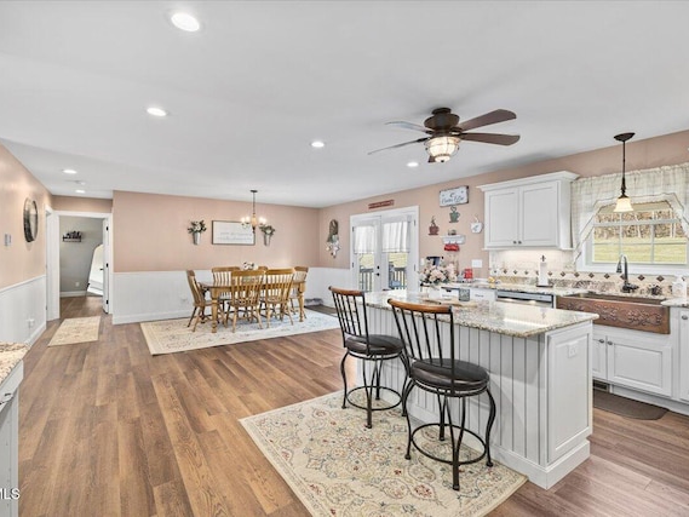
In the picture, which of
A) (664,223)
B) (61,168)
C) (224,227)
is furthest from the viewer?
(224,227)

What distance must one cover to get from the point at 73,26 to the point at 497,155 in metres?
3.92

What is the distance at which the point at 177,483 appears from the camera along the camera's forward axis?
6.54 ft

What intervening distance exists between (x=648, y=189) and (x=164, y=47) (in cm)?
429

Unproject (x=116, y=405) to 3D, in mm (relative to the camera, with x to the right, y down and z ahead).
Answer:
(-1928, 1242, 2995)

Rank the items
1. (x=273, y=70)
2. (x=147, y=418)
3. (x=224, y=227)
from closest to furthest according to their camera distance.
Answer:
(x=273, y=70) < (x=147, y=418) < (x=224, y=227)

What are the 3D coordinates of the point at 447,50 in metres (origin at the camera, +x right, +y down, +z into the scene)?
(0.59, -1.20, 2.04)

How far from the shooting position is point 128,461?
2.19 m

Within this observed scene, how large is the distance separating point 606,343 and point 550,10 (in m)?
2.85

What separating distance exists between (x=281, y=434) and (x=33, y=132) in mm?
3593

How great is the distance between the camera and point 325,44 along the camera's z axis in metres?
1.98

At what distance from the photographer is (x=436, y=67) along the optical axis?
222 centimetres

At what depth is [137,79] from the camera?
2339 millimetres

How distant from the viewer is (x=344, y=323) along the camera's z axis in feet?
9.86

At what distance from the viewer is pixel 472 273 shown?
16.7ft

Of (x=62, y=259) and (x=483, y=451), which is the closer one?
(x=483, y=451)

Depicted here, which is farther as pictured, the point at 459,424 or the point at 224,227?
the point at 224,227

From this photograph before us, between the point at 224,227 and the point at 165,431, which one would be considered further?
the point at 224,227

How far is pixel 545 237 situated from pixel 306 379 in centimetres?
308

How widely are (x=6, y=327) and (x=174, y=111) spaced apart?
320 centimetres

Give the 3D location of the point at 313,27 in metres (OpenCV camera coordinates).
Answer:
(-0.16, -1.19, 1.83)

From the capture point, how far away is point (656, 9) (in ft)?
5.62

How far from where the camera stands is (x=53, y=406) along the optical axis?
2947mm
